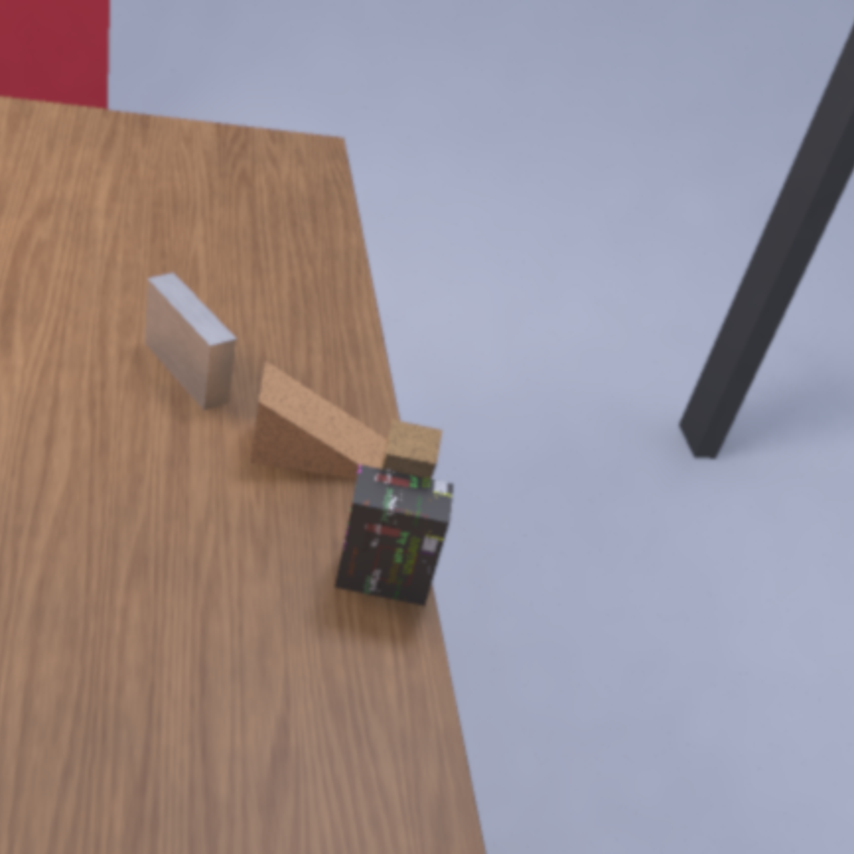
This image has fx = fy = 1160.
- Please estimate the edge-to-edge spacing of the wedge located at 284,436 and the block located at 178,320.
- 41 millimeters.
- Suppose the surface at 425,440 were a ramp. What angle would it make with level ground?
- 18°.
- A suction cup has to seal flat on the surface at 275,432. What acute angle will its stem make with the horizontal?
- 0°.
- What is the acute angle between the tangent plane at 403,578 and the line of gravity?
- 0°.
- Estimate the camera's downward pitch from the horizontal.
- 38°.
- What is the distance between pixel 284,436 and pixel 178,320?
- 177 millimeters.
